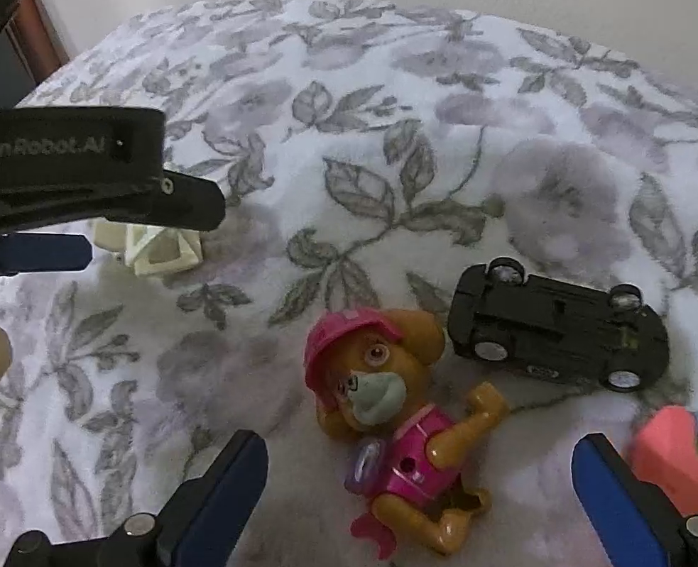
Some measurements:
In three-dimensional space, how far apart are the point at column 662, row 75 and the point at column 284, row 343? Roughly is fine.
30 cm.
What depth would a depth sensor at the camera report for the point at column 284, row 343? Roughly is fine.
17 cm.
I'd like to know the distance between the point at column 255, row 404 and the point at column 679, row 68. Roughly is fine.
35 cm.
